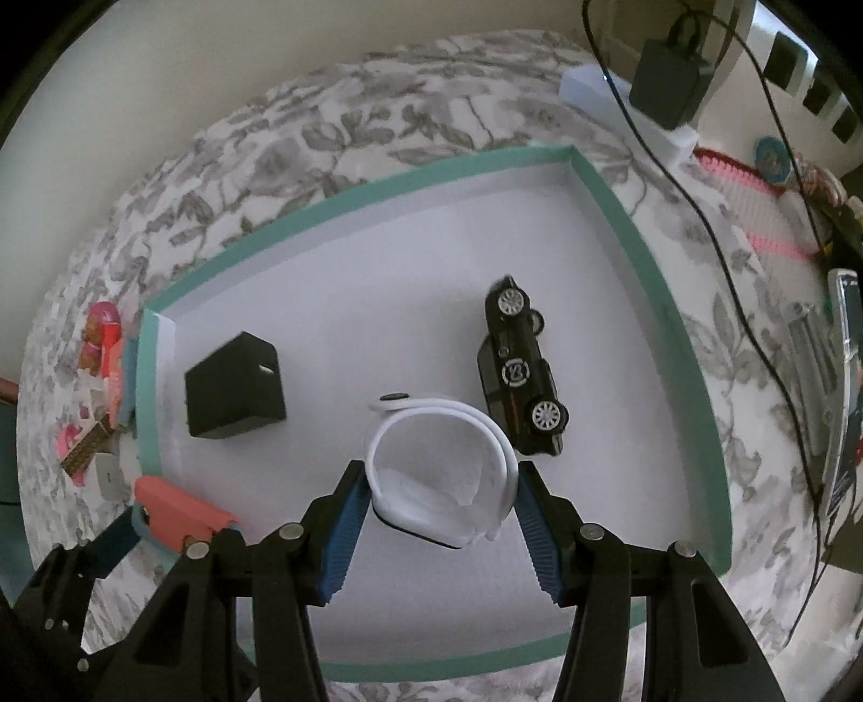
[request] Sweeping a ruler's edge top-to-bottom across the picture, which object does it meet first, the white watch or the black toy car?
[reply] the black toy car
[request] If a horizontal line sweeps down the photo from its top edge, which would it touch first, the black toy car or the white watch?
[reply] the black toy car
